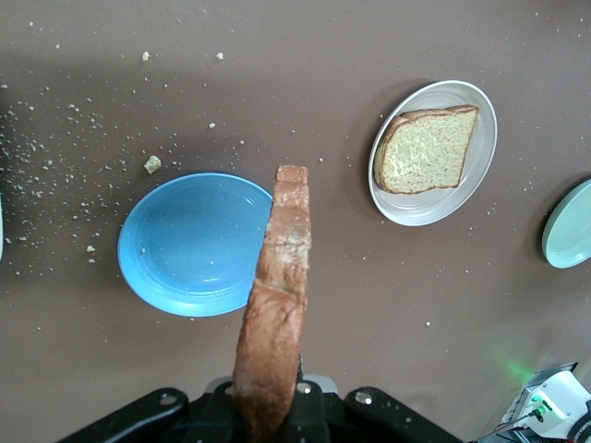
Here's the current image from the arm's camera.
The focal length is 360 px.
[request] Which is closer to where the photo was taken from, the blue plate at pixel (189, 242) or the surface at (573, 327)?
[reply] The blue plate at pixel (189, 242)
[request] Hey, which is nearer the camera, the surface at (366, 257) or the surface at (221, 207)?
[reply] The surface at (221, 207)
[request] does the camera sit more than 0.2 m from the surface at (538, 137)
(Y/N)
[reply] Y
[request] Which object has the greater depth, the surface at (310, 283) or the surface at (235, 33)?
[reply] The surface at (310, 283)
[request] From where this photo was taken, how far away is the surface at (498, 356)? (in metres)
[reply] Roughly 0.840 m
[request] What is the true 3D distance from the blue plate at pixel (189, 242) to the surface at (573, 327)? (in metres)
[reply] Roughly 0.981 m
